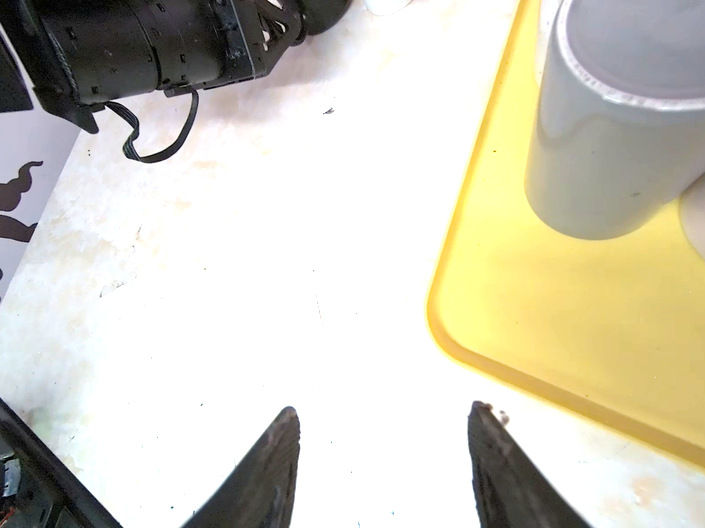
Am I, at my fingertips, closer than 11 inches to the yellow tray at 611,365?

yes

